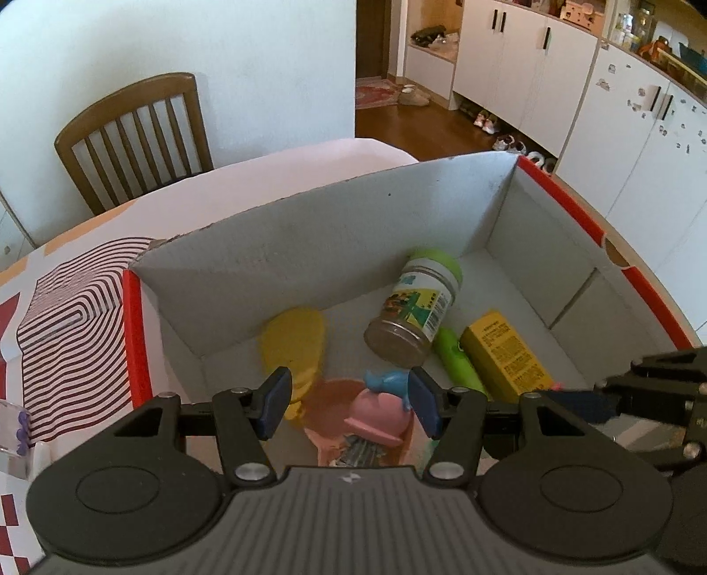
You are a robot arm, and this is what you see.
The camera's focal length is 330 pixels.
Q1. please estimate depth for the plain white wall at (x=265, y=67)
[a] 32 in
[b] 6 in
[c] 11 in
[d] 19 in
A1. a

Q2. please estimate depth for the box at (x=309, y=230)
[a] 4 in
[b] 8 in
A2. b

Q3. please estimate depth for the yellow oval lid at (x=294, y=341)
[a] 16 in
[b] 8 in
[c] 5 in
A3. b

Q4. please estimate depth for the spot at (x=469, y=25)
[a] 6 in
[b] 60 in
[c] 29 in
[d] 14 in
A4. b

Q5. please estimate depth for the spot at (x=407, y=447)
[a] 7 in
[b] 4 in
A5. a

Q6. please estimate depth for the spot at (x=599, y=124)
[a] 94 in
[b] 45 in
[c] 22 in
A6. b

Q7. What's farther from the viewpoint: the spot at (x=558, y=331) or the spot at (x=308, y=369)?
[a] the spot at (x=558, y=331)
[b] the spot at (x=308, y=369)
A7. a

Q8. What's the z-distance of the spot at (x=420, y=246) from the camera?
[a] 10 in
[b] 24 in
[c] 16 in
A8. a

